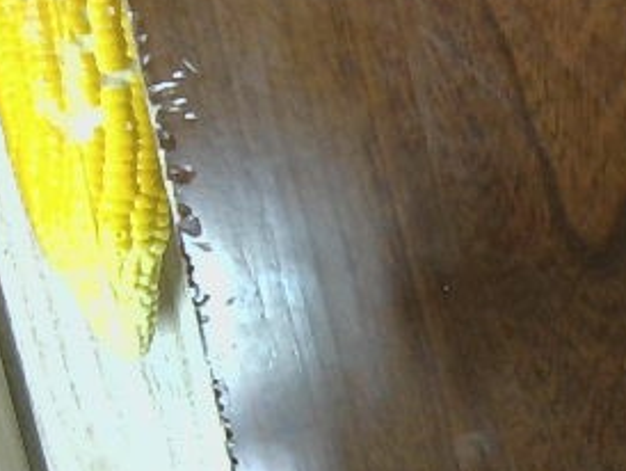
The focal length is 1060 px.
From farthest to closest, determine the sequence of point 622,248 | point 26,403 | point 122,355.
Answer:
1. point 26,403
2. point 122,355
3. point 622,248

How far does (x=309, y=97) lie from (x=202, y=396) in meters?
0.14

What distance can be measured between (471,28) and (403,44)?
17 millimetres

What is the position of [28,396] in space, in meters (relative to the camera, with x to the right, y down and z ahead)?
(-0.095, 0.055, 0.370)

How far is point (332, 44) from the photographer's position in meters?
0.25

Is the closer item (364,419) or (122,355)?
(364,419)

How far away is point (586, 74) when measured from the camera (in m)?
0.25

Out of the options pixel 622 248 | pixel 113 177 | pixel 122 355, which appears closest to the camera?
pixel 622 248

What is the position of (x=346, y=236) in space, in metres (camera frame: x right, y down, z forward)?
(0.008, 0.000, 0.258)

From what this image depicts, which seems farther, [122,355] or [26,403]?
[26,403]

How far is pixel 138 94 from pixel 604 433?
0.16 m

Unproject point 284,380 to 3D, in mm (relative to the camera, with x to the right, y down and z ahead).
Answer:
(-7, 36, 264)

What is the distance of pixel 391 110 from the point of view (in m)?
0.25

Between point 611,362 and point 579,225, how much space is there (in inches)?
1.39

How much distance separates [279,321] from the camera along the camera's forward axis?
0.861 feet

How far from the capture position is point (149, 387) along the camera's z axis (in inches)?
14.28

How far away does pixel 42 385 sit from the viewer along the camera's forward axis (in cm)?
36.9

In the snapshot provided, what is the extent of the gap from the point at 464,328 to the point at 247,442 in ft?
0.20

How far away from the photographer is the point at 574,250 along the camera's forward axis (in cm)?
25.2

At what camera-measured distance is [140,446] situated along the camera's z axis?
36.6 cm

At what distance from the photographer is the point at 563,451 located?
0.26 meters

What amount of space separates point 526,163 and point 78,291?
14.5 cm
